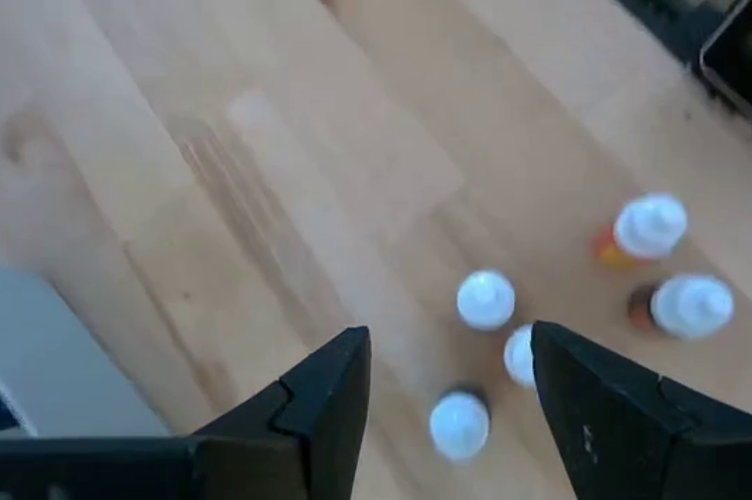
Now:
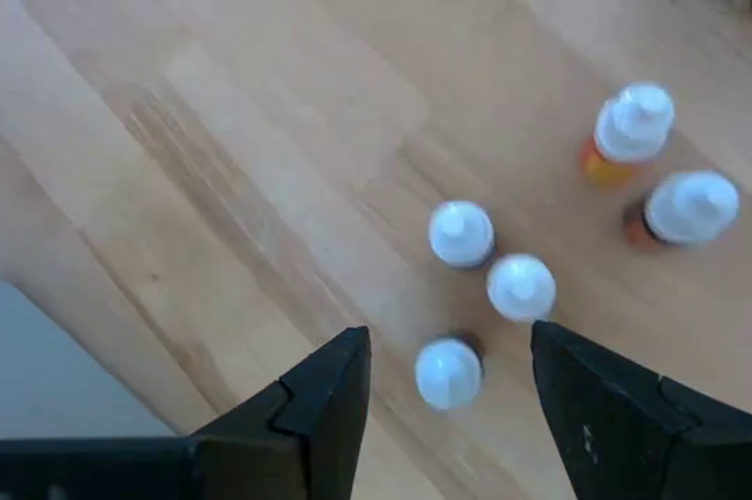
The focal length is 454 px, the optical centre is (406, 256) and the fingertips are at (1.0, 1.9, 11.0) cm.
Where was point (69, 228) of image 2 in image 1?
[113, 240]
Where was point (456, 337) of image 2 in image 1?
[470, 392]
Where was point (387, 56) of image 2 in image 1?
[430, 128]
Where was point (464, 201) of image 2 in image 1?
[492, 272]
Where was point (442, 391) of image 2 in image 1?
[452, 442]
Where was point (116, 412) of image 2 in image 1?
[125, 417]
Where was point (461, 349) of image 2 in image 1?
[474, 405]
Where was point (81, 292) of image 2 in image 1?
[114, 301]
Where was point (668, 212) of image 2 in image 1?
[671, 307]
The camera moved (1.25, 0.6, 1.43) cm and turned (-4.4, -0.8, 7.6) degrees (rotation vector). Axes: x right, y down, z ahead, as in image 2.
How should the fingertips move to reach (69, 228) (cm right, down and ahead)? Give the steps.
In image 1: (113, 240)
Lens distortion: small
With the camera's turn undone = (113, 240) rotated by (4.4, 0.8, -7.6) degrees = (119, 244)
Disparity in x = 119 - 69 = 50 px
Pixels from centre = 119 - 406 = -287 px
Depth = (focal length * move right - pixels from centre * move ahead) / disparity = (454 * 1.25 - (-287) * 1.43) / 50 = (567.5 - (-410.41)) / 50 = 977.91 / 50 = 19.6 cm
Right of the camera ~ -14.7 cm
Down from the camera ~ -1.2 cm
From the fingertips = (right, down, depth) - fingertips = (-14.7, -1.2, 19.6) - (1.0, 1.9, 11.0) = (-15.7, -3.1, 8.6) cm
Is that point where the fingertips would close? no
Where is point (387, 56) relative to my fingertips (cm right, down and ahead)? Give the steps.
In image 1: (430, 128)
Lens distortion: small
With the camera's turn undone = (430, 128) rotated by (4.4, 0.8, -7.6) degrees = (417, 87)
Disparity in y = 87 - 56 = 31 px
Pixels from centre = 87 - 256 = -169 px
Depth = (focal length * move down - pixels from centre * move ahead) / disparity = (454 * 0.6 - (-169) * 1.43) / 31 = (272.4 - (-241.67)) / 31 = 514.07 / 31 = 16.6 cm
Right of the camera = (x - centre x) * depth / focal length = (387 - 406) * 16.6 / 454 = -0.7 cm
Down from the camera = (y - centre y) * depth / focal length = (56 - 256) * 16.6 / 454 = -7.3 cm
From the fingertips = (right, down, depth) - fingertips = (-0.7, -7.3, 16.6) - (1.0, 1.9, 11.0) = (-1.7, -9.2, 5.6) cm
Is that point where the fingertips would close? no
